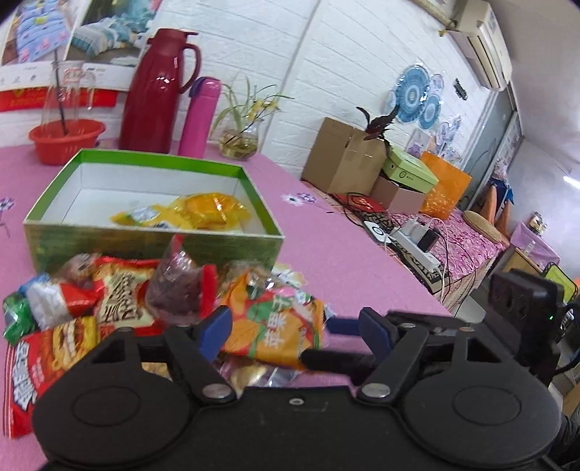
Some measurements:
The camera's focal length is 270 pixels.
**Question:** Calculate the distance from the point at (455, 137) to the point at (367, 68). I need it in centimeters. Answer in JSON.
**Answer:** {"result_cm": 108.6}

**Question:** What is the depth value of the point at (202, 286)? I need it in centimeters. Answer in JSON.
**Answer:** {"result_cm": 16.9}

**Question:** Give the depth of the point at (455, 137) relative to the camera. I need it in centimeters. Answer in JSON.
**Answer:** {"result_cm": 152.7}

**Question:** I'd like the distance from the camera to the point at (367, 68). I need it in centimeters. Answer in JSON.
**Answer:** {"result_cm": 83.7}

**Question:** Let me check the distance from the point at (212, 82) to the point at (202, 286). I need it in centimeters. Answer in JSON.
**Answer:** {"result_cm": 50.6}

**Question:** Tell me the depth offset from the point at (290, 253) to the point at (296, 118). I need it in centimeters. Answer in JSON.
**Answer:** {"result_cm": 43.1}

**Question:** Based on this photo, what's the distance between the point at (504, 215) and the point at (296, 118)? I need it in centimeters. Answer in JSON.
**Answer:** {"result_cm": 308.8}

